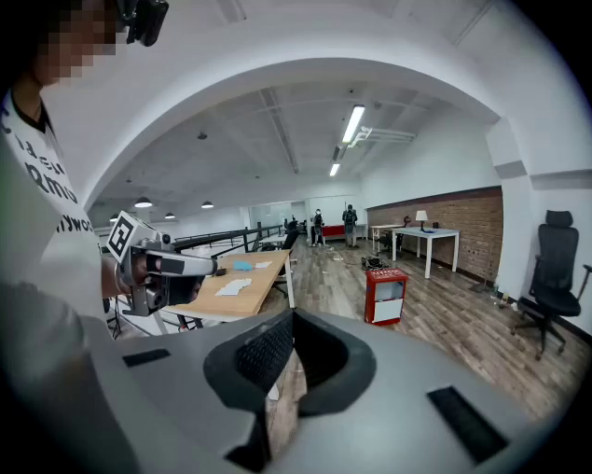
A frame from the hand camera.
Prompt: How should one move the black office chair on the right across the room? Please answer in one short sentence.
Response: Hold it by its backrest and roll it slowly on its base, keeping it clear of obstacles.

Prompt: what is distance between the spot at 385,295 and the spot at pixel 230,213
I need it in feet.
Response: The distance is about 19.1 feet.

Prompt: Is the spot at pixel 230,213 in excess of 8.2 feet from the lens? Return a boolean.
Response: true

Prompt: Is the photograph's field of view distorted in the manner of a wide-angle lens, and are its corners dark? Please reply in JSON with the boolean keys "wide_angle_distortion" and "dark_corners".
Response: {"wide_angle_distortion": true, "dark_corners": true}

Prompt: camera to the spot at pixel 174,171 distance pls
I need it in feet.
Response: Approximately 12.5 feet.

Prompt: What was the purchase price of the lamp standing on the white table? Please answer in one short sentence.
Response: The price of the lamp cannot be determined from the photograph.

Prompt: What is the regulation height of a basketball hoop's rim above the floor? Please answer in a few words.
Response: Ten feet, or about 3.05 metres.

